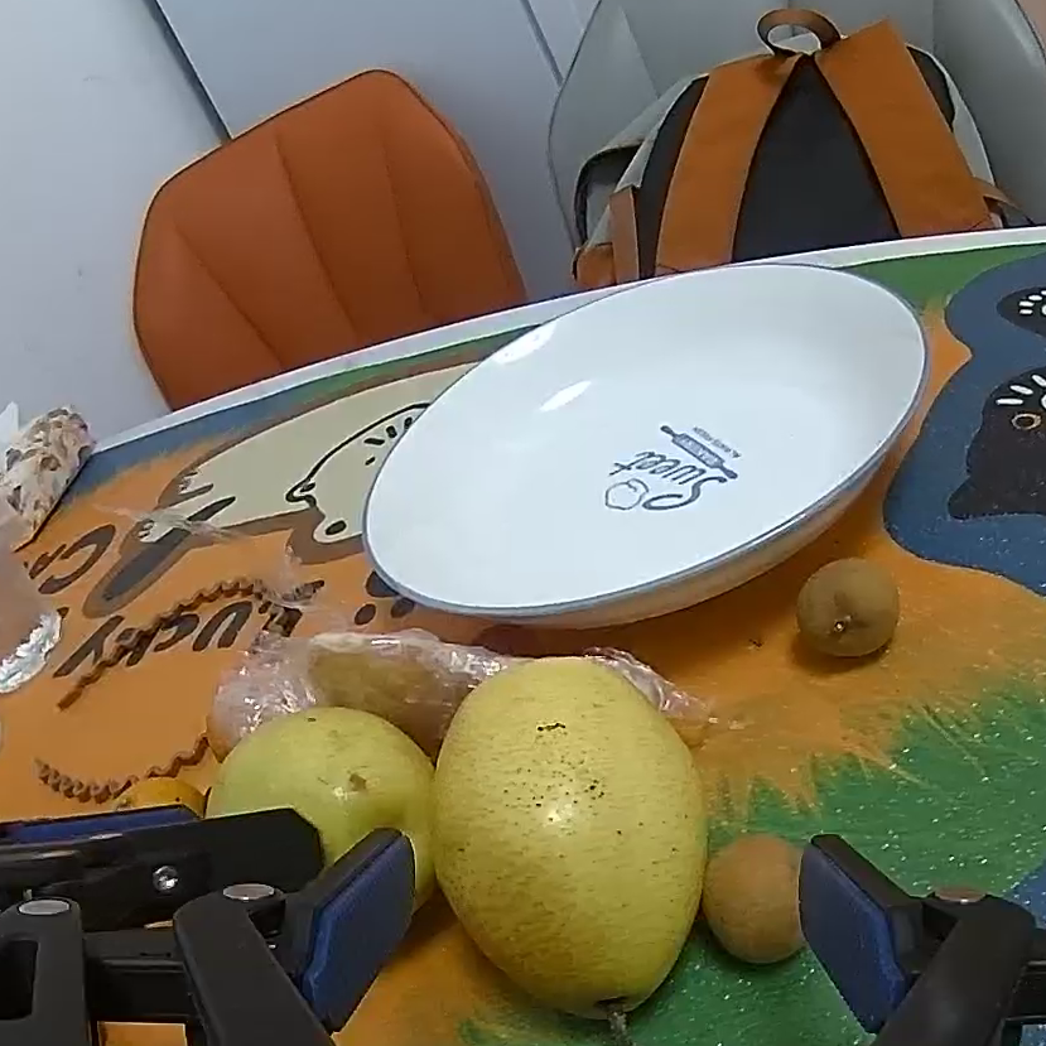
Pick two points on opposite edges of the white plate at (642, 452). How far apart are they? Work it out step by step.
Physical size ≈ 19.7 cm
Opposite edges: (373, 562), (922, 338)
Apparent size = √((922 − 373)² + (562 − 338)²) = 593 px
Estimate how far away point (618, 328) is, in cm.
39.1
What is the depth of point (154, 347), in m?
1.041
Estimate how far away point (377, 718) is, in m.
0.226
